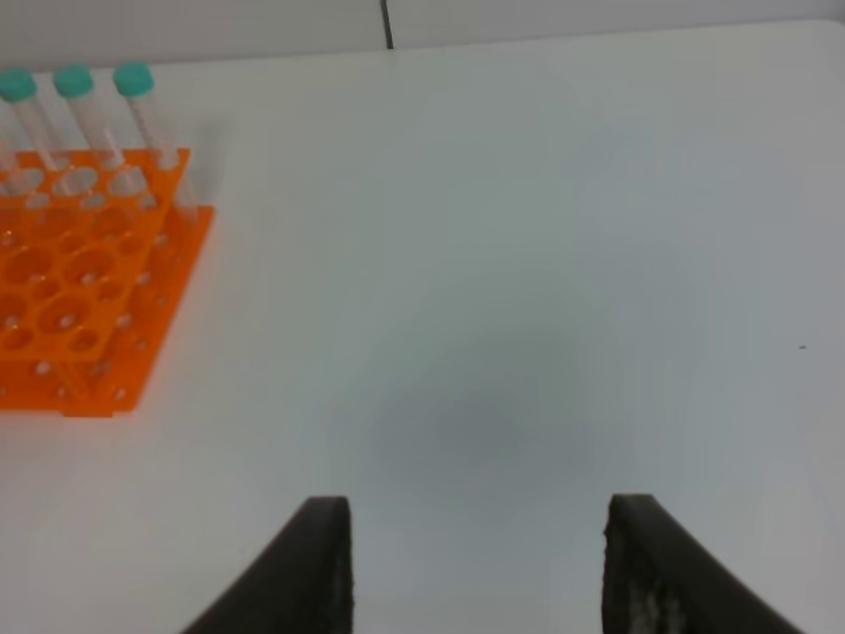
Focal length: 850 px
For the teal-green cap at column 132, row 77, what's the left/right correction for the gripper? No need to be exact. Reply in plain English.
16 centimeters left, approximately.
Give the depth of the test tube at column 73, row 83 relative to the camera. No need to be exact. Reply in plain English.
It's roughly 47 centimeters from the lens.
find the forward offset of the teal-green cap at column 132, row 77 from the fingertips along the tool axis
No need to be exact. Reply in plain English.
That'd be 39 centimeters.
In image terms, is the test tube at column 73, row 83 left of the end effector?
Yes.
